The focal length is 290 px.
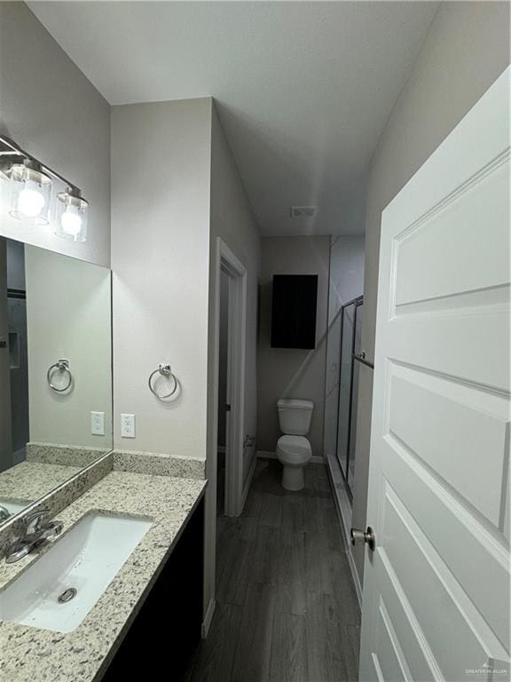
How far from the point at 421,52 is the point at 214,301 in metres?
1.27

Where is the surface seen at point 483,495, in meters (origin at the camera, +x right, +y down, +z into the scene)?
(0.38, 0.26, 0.48)

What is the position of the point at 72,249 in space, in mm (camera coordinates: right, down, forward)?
(-777, -385, 1219)

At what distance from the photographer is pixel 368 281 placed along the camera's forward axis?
1.79 m

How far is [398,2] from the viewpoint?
3.03 ft

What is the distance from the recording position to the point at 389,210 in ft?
3.31

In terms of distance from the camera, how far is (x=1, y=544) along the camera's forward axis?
880mm

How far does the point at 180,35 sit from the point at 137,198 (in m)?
0.63

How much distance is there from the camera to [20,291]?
3.38 feet

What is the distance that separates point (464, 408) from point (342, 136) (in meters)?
1.65

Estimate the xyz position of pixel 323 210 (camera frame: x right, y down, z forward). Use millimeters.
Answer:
(621, -1190, 2633)

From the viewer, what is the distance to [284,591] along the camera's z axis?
175 centimetres

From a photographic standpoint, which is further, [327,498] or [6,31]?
[327,498]

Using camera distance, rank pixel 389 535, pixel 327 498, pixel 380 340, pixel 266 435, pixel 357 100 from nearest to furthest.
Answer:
pixel 389 535 → pixel 380 340 → pixel 357 100 → pixel 327 498 → pixel 266 435

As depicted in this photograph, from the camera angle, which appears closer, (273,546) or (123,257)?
(123,257)

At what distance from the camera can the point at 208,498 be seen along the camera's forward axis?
1.50 metres

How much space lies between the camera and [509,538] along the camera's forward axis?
418 mm

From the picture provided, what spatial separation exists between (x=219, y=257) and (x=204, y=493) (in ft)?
3.94

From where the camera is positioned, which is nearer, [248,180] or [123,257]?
[123,257]

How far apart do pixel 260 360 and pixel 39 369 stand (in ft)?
8.22

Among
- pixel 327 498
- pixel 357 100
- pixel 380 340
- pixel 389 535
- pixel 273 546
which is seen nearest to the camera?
pixel 389 535

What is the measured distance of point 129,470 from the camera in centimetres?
145

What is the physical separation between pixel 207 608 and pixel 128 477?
0.84 metres
